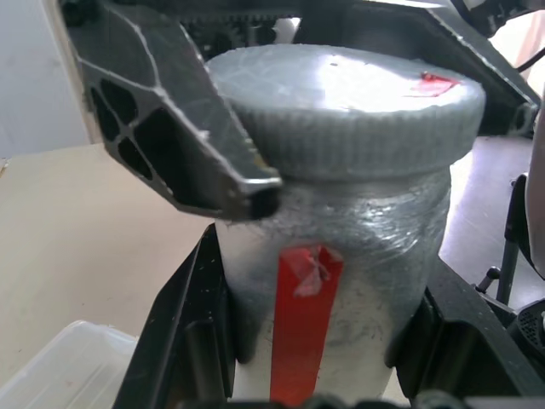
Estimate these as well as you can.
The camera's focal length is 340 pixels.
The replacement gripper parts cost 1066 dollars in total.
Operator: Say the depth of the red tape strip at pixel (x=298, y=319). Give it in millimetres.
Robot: Somewhere near 58 mm.
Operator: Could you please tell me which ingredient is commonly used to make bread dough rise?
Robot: Yeast.
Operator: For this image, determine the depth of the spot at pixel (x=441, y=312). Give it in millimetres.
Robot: The spot at pixel (x=441, y=312) sits about 60 mm away.
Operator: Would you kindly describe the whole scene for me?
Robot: A black gripper is around a silvery, lidded jar marked with red tape. A pale beige surface is on the left with a translucent plastic item near the bottom corner, and a darker grey surface is on the right.
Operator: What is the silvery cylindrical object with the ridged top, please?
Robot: A jar with a lid.
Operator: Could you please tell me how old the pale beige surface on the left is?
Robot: I can't tell from the photo.
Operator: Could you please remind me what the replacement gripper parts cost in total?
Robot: They cost 1066 dollars in total.
